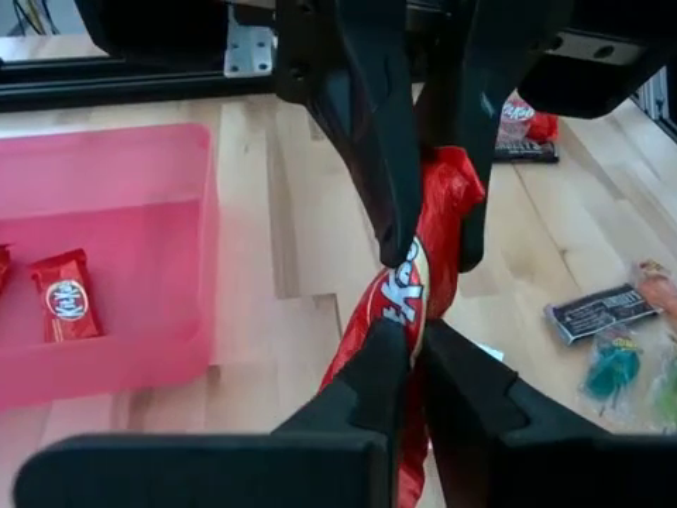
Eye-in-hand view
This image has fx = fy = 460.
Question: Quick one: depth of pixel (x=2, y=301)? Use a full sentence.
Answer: Pixel (x=2, y=301) lies at roughly 0.324 meters from the camera.

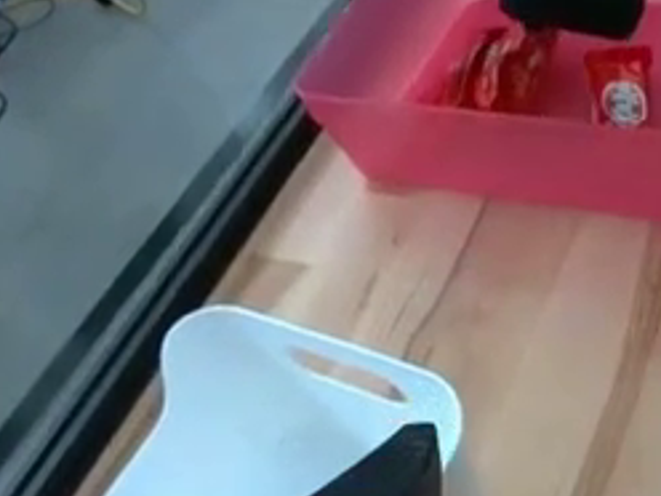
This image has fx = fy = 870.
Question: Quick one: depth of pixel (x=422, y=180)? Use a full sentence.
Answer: Pixel (x=422, y=180) lies at roughly 0.461 meters from the camera.

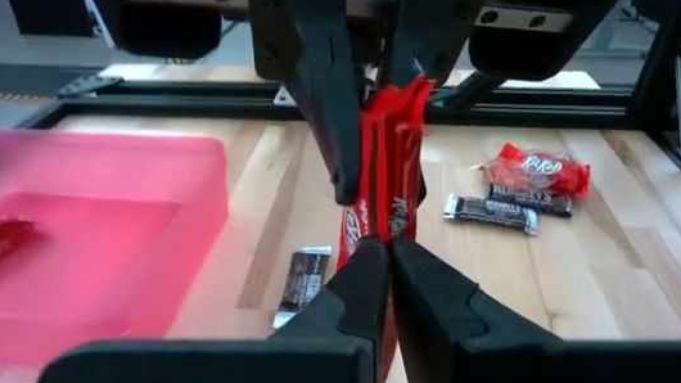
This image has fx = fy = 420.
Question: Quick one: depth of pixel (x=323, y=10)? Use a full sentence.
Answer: Pixel (x=323, y=10) lies at roughly 0.124 meters from the camera.

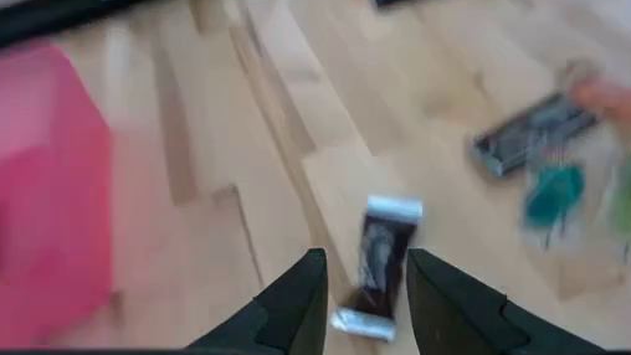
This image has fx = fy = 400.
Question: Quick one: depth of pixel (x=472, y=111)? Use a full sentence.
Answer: Pixel (x=472, y=111) lies at roughly 0.260 meters from the camera.

